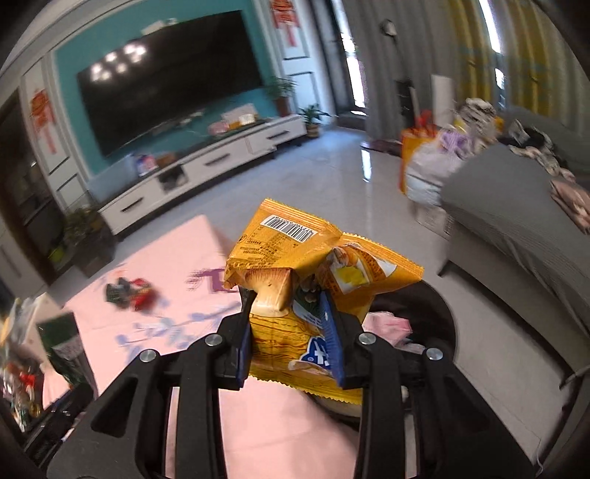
Find the depth of the yellow snack bag located at (313,272).
A. 0.05 meters
B. 0.22 meters
C. 0.02 meters
D. 0.10 meters
D
What depth would a depth sensor at the camera report for the spot at (476,306)?
A. 0.33 meters
B. 0.58 meters
B
The black bin located at (438,316) vs the spot at (149,272), which is nearer the lens?
A. the spot at (149,272)
B. the black bin located at (438,316)
B
